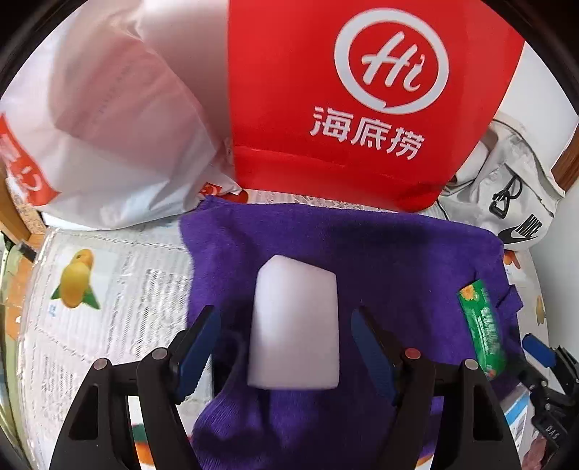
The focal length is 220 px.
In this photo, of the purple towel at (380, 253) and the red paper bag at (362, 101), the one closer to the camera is the red paper bag.
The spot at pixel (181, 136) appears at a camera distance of 146 mm.
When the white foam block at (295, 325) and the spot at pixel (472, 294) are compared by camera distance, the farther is the spot at pixel (472, 294).
